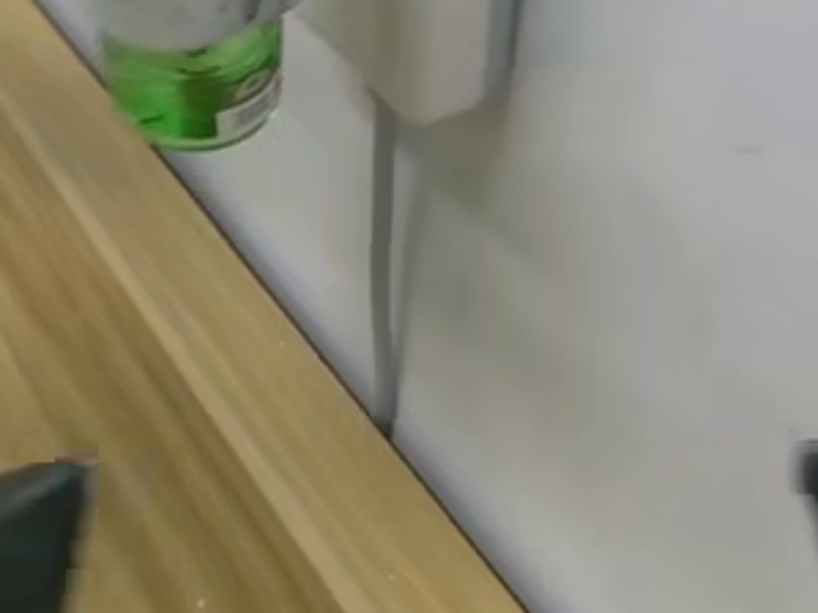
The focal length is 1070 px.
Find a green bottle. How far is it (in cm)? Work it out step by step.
Location: (206, 99)
Edge pixels: (117, 97), (280, 81)
Span in the image = √((280 - 117)² + (97 - 81)²) = 164 px
Real span ≈ 3.7 cm
Distance = focal length · real span / span in the image = 1070 · 3.7 / 164 = 24.1 cm
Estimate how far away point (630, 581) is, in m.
0.349
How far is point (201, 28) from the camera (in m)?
0.217
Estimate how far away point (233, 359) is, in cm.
44.1
